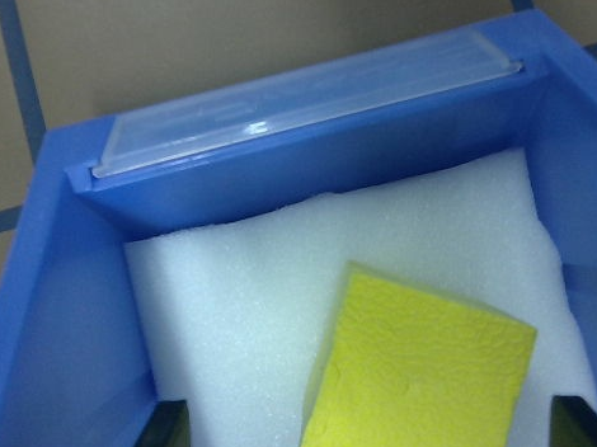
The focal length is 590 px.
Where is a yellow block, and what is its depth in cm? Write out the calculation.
Position in the image: (418, 396)
Edges: (326, 366), (512, 418)
Span in the image = √((512 - 326)² + (418 - 366)²) = 193 px
Physical span ≈ 6.0 cm
Depth = focal length · physical span / span in the image = 590 · 6.0 / 193 = 18.3 cm
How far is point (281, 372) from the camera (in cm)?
24.5
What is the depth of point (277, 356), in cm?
24.5
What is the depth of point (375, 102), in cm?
21.2
